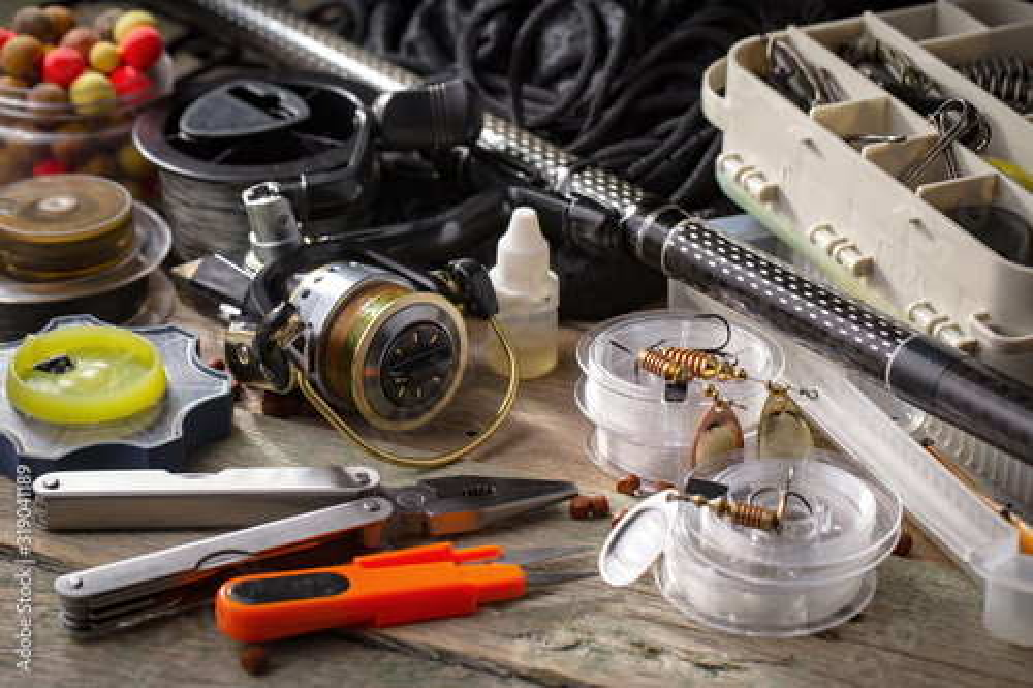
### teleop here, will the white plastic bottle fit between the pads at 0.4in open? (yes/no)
No.

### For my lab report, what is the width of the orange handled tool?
Approximately 0.8in.

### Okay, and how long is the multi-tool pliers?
Approximately 6.3in.

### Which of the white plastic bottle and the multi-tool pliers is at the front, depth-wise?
The multi-tool pliers.

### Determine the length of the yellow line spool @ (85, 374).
Approximately 2.1in.

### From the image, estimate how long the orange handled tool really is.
Approximately 4.1in.

